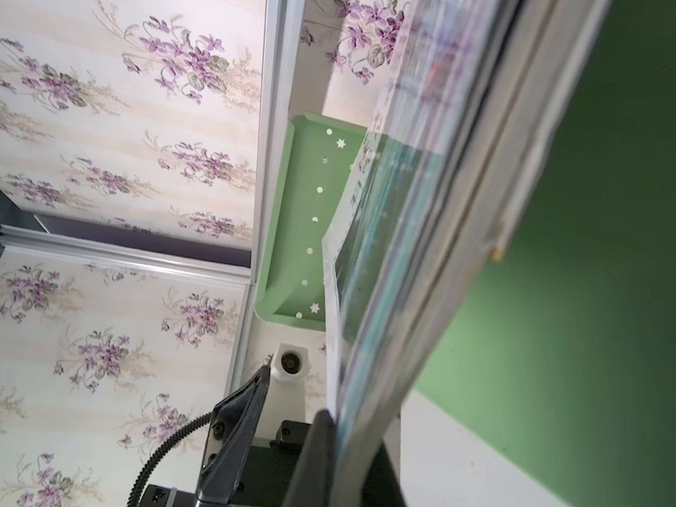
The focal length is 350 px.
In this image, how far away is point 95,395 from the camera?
29.97 inches

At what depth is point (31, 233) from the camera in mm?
791

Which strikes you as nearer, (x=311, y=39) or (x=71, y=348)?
(x=311, y=39)

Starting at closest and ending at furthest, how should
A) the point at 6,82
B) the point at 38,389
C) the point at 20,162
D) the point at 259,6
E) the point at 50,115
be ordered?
the point at 259,6 < the point at 6,82 < the point at 50,115 < the point at 20,162 < the point at 38,389

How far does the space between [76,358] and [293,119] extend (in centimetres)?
74.0

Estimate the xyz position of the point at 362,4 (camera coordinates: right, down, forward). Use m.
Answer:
(0.024, -0.223, 0.323)

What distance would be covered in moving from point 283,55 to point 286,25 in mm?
26

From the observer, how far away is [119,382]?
780mm

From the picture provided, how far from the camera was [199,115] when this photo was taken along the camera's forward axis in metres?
0.494

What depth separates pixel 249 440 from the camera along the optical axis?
0.263 metres

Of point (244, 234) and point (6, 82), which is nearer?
point (6, 82)

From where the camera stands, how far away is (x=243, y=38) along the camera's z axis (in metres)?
0.374

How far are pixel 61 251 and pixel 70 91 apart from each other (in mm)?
470

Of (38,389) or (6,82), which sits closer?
(6,82)

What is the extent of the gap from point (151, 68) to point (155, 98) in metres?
0.053

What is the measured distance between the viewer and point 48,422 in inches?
28.69

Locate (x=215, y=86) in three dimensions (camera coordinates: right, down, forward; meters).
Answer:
(-0.156, -0.202, 0.441)

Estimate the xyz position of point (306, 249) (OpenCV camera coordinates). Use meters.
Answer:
(-0.031, -0.005, 0.357)

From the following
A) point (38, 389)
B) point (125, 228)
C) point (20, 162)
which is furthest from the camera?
point (125, 228)

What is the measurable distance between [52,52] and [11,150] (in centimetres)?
31.1

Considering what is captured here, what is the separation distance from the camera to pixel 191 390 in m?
0.808

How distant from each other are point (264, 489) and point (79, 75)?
0.510 metres

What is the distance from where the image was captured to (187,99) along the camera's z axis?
0.468m
